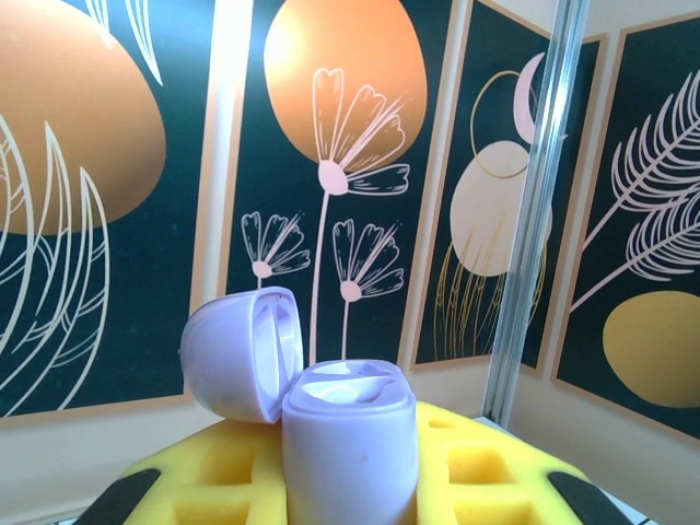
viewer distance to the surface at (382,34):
605 mm
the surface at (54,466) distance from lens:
483 mm
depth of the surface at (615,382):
720 mm
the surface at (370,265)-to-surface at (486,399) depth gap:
225 mm
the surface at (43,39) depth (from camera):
409 mm
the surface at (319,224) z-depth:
610 mm
